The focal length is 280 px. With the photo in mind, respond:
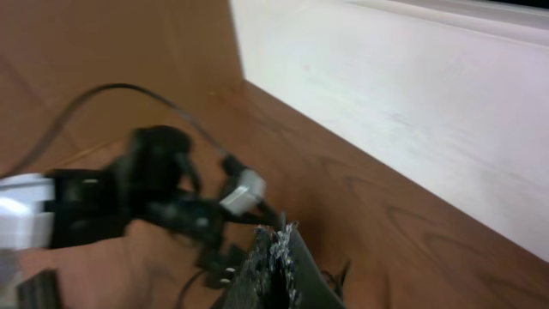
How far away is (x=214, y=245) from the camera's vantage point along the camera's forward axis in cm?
32.7

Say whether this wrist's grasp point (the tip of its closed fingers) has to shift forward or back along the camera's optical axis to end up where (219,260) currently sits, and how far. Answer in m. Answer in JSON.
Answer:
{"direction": "forward", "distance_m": 0.227}

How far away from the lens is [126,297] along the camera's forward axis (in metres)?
0.53

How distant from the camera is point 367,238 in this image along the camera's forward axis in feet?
1.86

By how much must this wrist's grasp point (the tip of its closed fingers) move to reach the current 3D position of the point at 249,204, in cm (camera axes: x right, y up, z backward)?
(-2.6, -2.6, -23.2)

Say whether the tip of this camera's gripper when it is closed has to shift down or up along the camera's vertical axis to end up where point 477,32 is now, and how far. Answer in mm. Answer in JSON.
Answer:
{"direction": "up", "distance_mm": 215}

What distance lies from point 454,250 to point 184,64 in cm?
87.9

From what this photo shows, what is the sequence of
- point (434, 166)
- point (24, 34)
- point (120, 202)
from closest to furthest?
point (120, 202), point (434, 166), point (24, 34)

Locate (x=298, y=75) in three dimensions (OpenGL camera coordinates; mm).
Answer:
(78, 222, -804)

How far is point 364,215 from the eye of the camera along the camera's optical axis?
604 millimetres

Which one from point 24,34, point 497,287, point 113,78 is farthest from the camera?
point 113,78

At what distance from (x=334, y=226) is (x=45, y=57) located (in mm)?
804

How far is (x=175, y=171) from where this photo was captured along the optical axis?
0.33m

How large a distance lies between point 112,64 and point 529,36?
2.953 feet

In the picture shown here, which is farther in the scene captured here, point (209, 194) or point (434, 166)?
point (209, 194)

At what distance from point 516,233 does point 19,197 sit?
0.75 m

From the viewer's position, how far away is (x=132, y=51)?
31.29 inches

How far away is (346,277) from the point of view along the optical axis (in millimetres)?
516

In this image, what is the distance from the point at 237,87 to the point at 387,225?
0.72 metres

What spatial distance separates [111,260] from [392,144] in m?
0.68

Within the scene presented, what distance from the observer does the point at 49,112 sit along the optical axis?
0.75 m

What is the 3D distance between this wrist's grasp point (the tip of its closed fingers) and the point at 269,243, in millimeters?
16

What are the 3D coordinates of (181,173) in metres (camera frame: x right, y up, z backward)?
(-0.108, -0.025, -0.332)

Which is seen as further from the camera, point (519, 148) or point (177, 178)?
point (519, 148)

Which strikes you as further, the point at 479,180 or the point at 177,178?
the point at 479,180

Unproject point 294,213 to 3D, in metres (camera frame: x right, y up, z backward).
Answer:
(0.051, -0.136, -0.629)

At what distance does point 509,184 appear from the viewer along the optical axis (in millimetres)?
481
